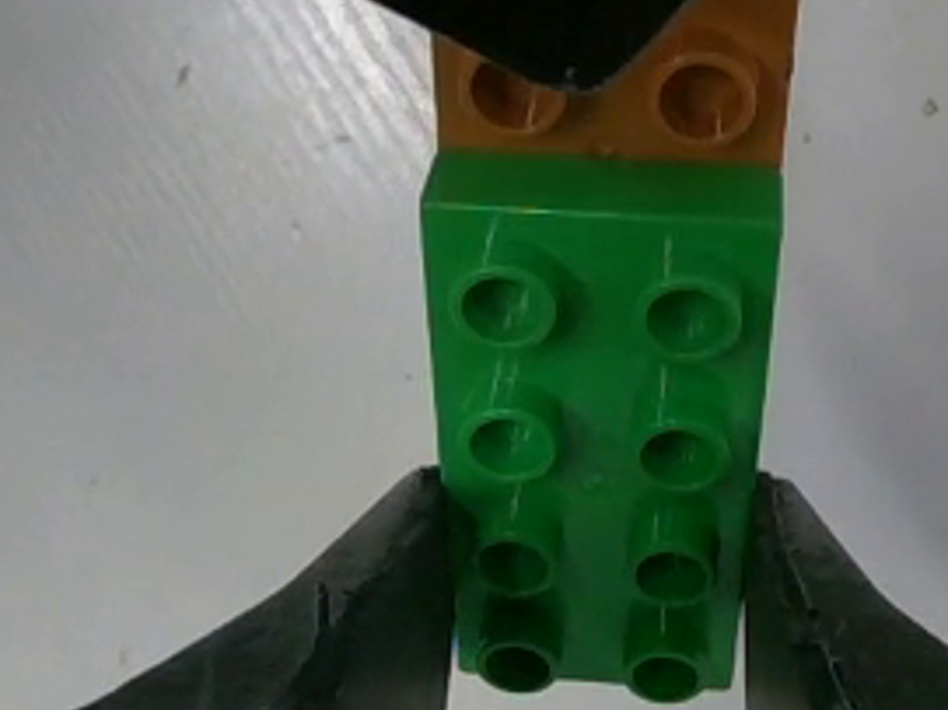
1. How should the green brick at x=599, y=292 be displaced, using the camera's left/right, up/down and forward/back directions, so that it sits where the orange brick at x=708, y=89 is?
Right by 9 mm, then up by 17 mm, then back by 3 mm
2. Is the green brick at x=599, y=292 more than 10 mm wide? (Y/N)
Y
